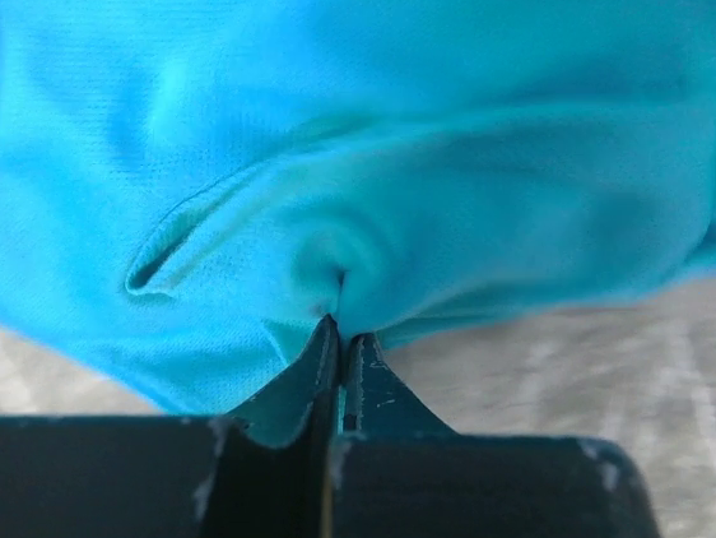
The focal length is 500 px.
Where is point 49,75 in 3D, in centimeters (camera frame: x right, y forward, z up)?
(-8.1, 13.3, 5.1)

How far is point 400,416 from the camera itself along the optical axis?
8.0cm

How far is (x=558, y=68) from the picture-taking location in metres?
0.125

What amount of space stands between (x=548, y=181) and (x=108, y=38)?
0.396 ft

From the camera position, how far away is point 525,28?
12.2 cm

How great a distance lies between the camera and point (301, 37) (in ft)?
0.407

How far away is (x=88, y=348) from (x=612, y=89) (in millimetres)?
173

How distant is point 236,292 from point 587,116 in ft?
0.357

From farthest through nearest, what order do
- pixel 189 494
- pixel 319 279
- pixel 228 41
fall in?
pixel 319 279 → pixel 228 41 → pixel 189 494

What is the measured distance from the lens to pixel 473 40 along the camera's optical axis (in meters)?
0.123

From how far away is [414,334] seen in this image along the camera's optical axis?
15.5 cm

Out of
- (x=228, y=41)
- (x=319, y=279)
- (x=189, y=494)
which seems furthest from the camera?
(x=319, y=279)

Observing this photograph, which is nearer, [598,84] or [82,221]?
[598,84]

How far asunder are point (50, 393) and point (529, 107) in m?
0.179

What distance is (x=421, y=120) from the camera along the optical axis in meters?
0.132

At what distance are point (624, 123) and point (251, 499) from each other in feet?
0.421

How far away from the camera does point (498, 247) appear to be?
0.138 metres

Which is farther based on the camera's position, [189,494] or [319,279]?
[319,279]

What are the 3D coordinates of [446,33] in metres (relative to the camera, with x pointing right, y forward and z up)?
(0.022, 0.123, 0.058)

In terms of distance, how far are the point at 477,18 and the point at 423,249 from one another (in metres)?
0.060

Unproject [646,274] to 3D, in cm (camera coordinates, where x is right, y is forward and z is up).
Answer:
(8.5, 14.3, -0.2)

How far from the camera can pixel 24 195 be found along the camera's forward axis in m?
0.146
